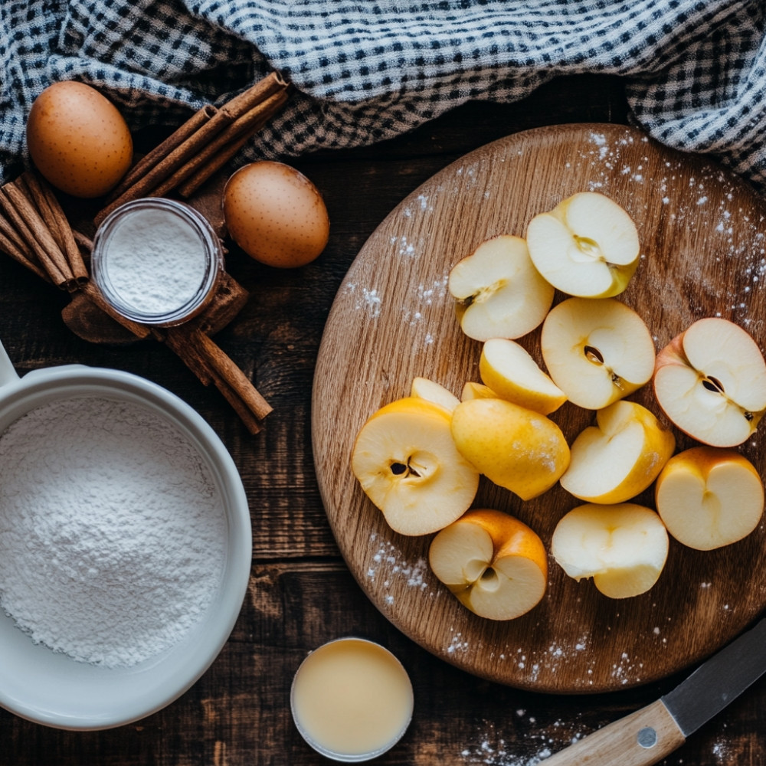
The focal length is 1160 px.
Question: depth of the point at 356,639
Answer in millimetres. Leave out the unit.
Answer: 562

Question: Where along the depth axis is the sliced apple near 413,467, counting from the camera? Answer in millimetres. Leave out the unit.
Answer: 546

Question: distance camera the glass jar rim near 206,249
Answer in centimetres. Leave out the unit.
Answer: 53.8

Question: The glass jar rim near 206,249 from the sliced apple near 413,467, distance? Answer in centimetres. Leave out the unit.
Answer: 14.1

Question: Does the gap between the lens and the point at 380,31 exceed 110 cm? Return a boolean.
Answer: False

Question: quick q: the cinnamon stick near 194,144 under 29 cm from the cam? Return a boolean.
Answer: False

